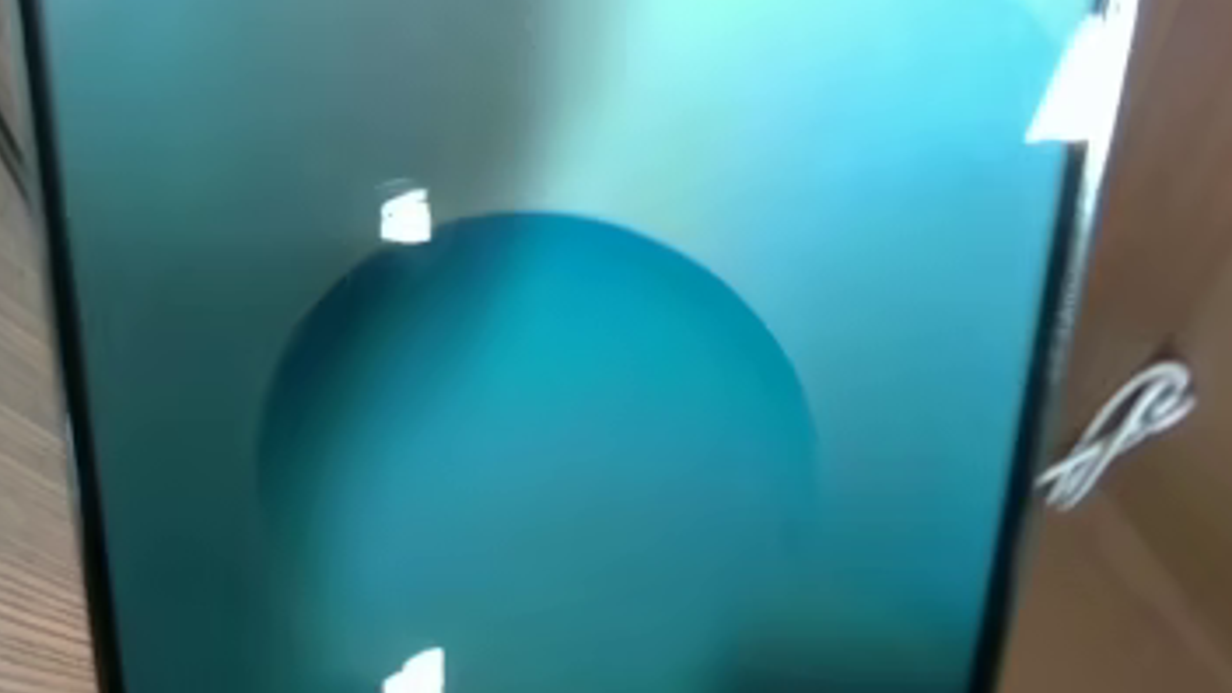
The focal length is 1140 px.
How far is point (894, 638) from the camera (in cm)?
8.6
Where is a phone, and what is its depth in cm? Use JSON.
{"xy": [572, 96], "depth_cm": 7.1}
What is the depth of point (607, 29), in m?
0.070
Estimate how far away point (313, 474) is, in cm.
8.0
